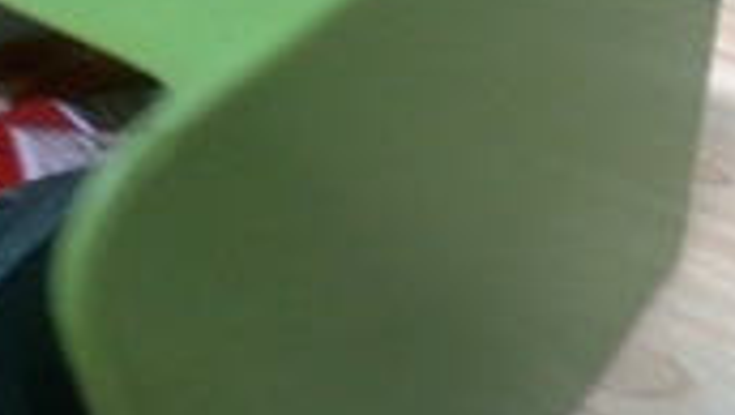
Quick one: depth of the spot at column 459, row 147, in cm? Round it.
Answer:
11 cm
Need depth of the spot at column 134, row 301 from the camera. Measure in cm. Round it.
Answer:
7 cm
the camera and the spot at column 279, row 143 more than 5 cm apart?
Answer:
yes
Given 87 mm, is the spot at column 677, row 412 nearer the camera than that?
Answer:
no
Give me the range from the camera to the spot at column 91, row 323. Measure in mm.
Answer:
71 mm
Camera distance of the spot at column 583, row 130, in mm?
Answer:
139 mm
